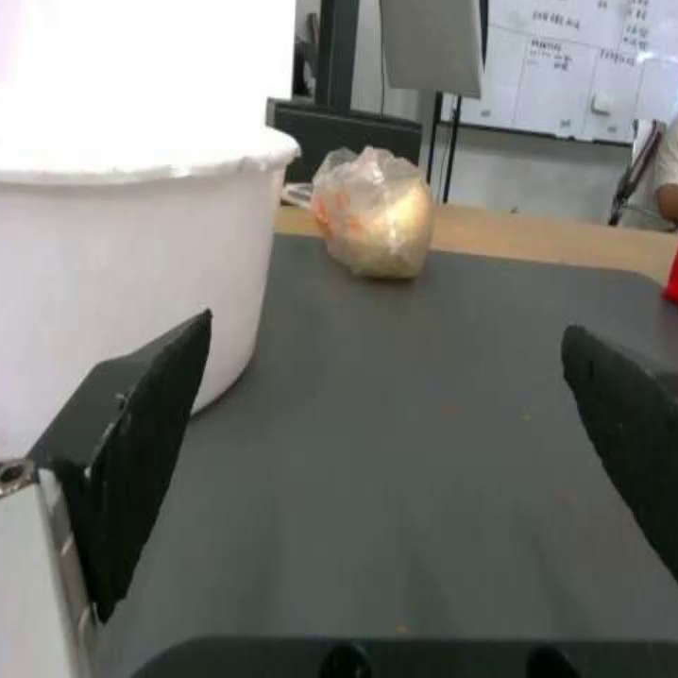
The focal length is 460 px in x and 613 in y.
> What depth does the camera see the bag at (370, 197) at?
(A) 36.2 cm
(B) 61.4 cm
A
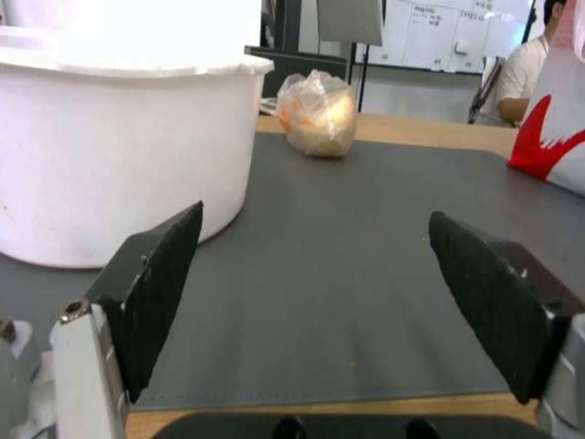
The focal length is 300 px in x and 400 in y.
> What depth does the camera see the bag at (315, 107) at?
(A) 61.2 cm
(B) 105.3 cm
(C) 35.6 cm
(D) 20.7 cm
C
